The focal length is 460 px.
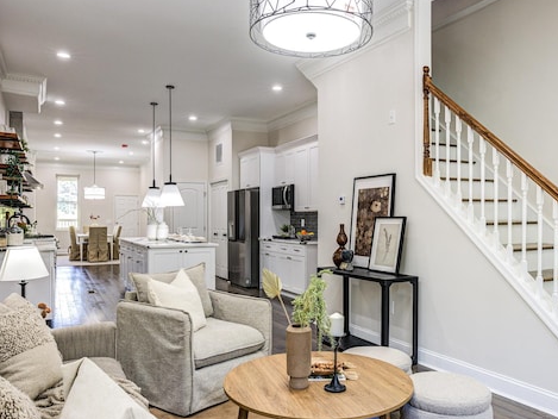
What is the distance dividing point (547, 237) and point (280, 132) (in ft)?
17.7

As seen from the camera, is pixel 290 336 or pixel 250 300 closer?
pixel 290 336

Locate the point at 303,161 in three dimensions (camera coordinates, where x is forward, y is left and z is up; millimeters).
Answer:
(7122, -392, 745)

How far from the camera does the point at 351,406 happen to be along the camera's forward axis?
6.13 ft

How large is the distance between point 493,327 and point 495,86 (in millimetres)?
2496

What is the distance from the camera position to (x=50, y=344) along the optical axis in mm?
2101

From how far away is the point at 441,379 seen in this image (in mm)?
2221

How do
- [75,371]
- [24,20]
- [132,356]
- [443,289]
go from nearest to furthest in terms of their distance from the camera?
[75,371]
[132,356]
[443,289]
[24,20]

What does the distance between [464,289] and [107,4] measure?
150 inches

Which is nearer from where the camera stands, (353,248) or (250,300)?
(250,300)

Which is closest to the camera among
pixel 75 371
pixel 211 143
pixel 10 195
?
pixel 75 371

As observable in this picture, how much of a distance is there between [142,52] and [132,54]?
5.1 inches

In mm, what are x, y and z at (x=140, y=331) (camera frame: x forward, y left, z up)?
(2973, 890, -789)

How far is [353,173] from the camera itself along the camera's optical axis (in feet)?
15.6

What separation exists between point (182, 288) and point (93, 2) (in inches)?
103

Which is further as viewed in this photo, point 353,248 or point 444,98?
point 353,248

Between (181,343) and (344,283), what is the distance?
6.50 feet

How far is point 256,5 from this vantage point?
2205 mm

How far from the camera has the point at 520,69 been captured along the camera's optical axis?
167 inches

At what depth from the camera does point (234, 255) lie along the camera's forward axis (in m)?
8.29

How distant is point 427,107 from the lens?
3.91m

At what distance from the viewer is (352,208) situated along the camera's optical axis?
4716mm

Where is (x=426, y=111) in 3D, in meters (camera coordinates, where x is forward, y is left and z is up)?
(3.91, -1.27, 0.84)
